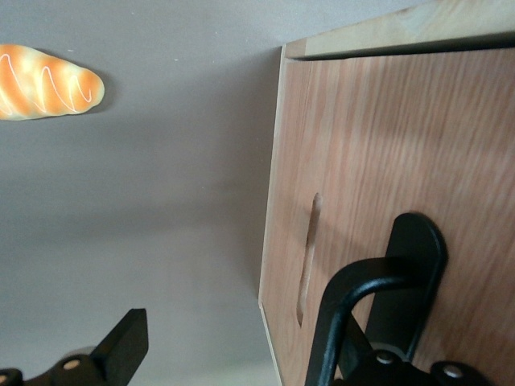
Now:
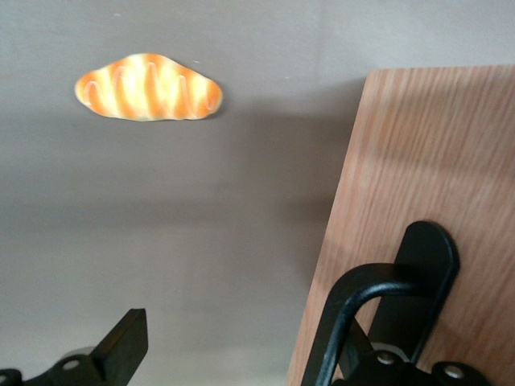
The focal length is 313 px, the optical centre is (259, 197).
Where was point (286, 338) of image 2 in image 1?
[230, 331]
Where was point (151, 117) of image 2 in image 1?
[24, 115]
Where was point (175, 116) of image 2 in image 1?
[51, 112]
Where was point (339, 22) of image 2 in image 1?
out of view
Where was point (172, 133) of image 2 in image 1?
[61, 131]
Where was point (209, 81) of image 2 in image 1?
[83, 70]
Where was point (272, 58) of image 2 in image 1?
[155, 39]
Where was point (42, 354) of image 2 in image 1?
out of view
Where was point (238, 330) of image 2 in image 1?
[177, 329]
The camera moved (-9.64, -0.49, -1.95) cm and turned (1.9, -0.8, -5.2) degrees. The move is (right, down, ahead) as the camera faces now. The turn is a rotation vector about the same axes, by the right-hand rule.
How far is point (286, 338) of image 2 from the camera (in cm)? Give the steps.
Match in image 1: (230, 331)
Lens distortion: small
Corrected for the turn = (230, 331) rotated by (-1.9, 0.8, 5.2) degrees = (221, 340)
Parallax in x = 221 − 286 = -65 px
Pixels from centre = 221 − 259 = -38 px
Depth = (focal length × move right − pixels from centre × move ahead) / parallax = (313 × (-9.64) − (-38) × (-1.95)) / (-65) = (-3017.32 − 74.1) / (-65) = -3091.42 / (-65) = 47.6 cm
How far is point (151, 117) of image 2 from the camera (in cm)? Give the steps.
Match in image 1: (24, 115)
Lens distortion: small
Corrected for the turn = (24, 115) rotated by (-1.9, 0.8, 5.2) degrees = (41, 106)
Parallax in x = 41 − 151 = -110 px
Pixels from centre = 41 − 259 = -218 px
Depth = (focal length × move right − pixels from centre × move ahead) / parallax = (313 × (-9.64) − (-218) × (-1.95)) / (-110) = (-3017.32 − 425.1) / (-110) = -3442.42 / (-110) = 31.3 cm
